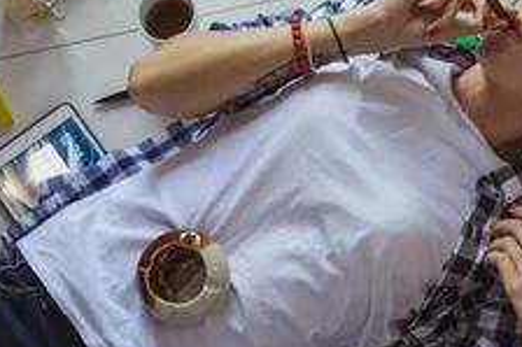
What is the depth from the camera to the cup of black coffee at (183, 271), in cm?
183.7
